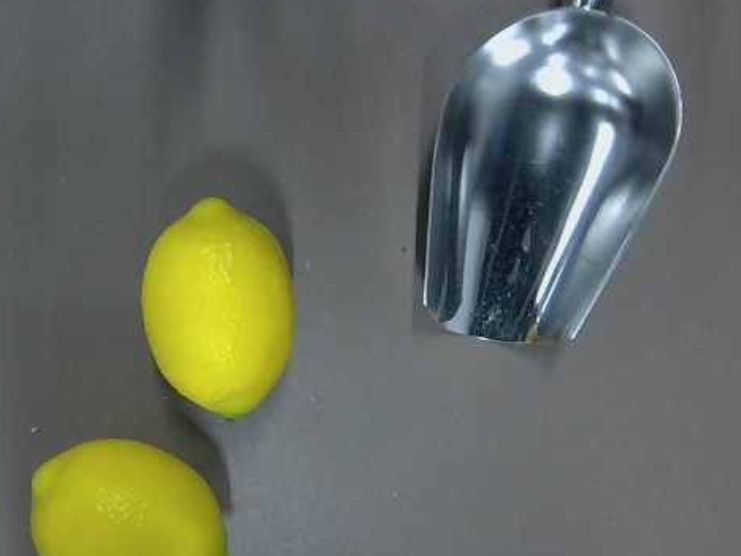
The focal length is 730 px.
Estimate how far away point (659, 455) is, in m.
0.35
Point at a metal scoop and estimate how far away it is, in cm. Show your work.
Position in the image: (557, 132)
Endpoints: (466, 64), (667, 164)
Apparent size = sqrt((667 - 466)^2 + (164 - 64)^2) = 225 px
Physical size: about 9.4 cm
Distance = focal length * physical size / apparent size = 730 * 9.4 / 225 = 30.5 cm
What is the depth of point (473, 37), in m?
0.34
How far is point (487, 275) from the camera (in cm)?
32.7
